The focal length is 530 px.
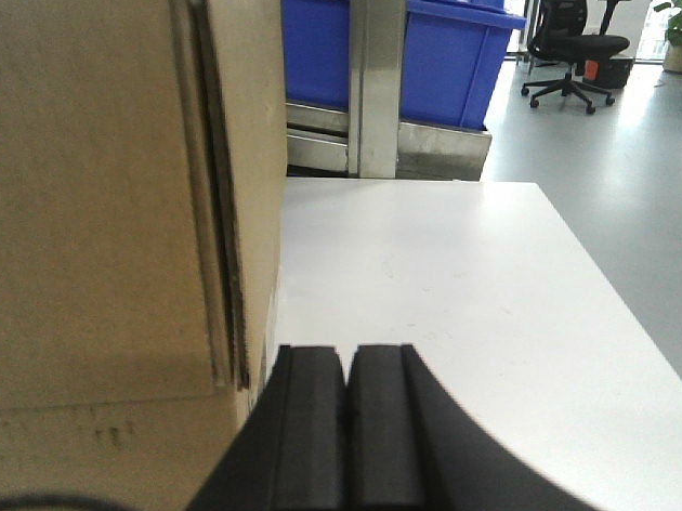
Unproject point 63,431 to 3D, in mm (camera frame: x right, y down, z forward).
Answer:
(-97, 61, 193)

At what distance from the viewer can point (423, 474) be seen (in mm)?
74

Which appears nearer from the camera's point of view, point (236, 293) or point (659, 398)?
point (236, 293)

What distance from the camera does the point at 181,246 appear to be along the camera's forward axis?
0.157 m

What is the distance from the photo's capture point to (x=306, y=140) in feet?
2.257

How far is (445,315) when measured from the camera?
0.444 m

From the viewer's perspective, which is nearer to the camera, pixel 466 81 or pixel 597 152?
pixel 466 81

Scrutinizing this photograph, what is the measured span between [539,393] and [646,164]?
8.656 ft

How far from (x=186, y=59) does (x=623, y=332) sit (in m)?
0.405

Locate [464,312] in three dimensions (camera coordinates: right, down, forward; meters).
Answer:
(0.103, 0.047, 0.449)

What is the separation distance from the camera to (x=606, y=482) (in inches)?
12.25

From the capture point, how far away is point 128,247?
155 millimetres

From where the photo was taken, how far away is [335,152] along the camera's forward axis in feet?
2.259

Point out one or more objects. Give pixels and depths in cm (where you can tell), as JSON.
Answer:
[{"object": "box", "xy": [103, 210], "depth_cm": 14.9}, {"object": "office chair", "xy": [578, 49]}, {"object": "table", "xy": [448, 287], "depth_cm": 48.0}]

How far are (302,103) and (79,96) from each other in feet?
1.942

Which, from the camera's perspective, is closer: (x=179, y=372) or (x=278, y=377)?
(x=278, y=377)

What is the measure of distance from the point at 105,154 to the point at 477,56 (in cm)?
63.1

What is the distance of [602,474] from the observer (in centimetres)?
31.6
